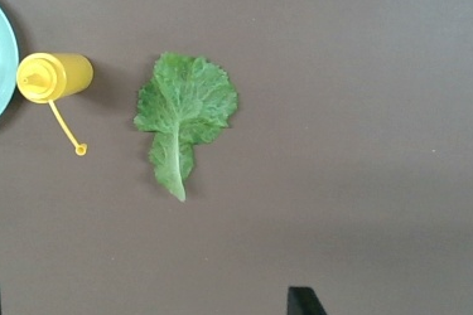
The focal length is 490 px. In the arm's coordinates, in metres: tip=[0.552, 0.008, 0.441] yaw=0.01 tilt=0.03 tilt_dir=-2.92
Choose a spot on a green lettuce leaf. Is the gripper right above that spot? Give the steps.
Green lettuce leaf: at (184, 112)
Where the gripper would land: (177, 128)
Offset right in the picture: about 0.008 m
Offset up in the picture: about 0.018 m
Picture right, in the arm's axes = (cos(yaw), sin(yaw)) = (cos(0.01), sin(0.01)) = (1.000, 0.010)
Picture up, in the arm's axes = (-sin(yaw), cos(yaw)) = (-0.010, 1.000)
Move = offset right * picture right + offset up * picture up = 0.008 * (1.000, 0.010) + 0.018 * (-0.010, 1.000) = (0.008, 0.018) m
Target = tip + move = (0.552, 0.008) + (0.008, 0.018) = (0.560, 0.026) m
Distance to move = sqrt(0.008^2 + 0.018^2) = 0.01970 m
Lined up (within 0.02 m)? 0.01970 < 0.02, so yes
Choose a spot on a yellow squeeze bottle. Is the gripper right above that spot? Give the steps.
Yellow squeeze bottle: at (54, 77)
Where the gripper would land: (177, 128)
Offset right in the picture: about -0.109 m
Offset up in the picture: about 0.065 m
Picture right, in the arm's axes = (cos(yaw), sin(yaw)) = (cos(0.01), sin(0.01)) = (1.000, 0.010)
Picture up, in the arm's axes = (-sin(yaw), cos(yaw)) = (-0.010, 1.000)
Move = offset right * picture right + offset up * picture up = -0.109 * (1.000, 0.010) + 0.065 * (-0.010, 1.000) = (-0.110, 0.064) m
Target = tip + move = (0.552, 0.008) + (-0.110, 0.064) = (0.442, 0.072) m
Distance to move = sqrt((-0.110)^2 + 0.064^2) = 0.127 m
Lined up (within 0.02 m)? 0.127 >= 0.02, so no
